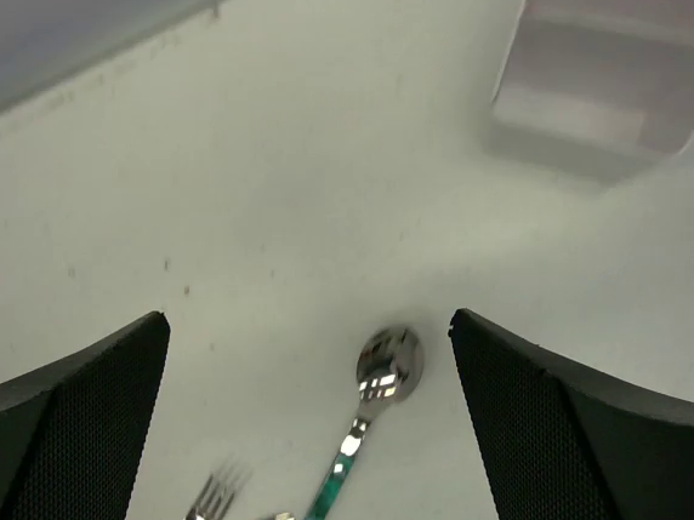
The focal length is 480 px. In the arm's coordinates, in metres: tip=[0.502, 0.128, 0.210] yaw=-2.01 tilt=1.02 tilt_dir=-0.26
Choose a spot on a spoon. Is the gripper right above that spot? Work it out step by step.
Spoon: pixel (391, 364)
Where the gripper would land: (389, 309)
Gap right in the picture ≈ 0.003 m
Gap up in the picture ≈ -0.034 m
Picture right, in the arm's axes = (cos(yaw), sin(yaw)) = (cos(-2.01), sin(-2.01)) = (-0.425, -0.905)
Picture up, in the arm's axes = (-sin(yaw), cos(yaw)) = (0.905, -0.425)
Move = gap right · picture right + gap up · picture up = 0.003 · (-0.425, -0.905) + (-0.034) · (0.905, -0.425) = (-0.032, 0.012) m
Goal = tip + move = (0.502, 0.128) + (-0.032, 0.012) = (0.470, 0.140) m
Distance to move = √((-0.032)² + 0.012²) = 0.034 m
Lined up (within 0.02 m)? 0.034 ≥ 0.02, so no
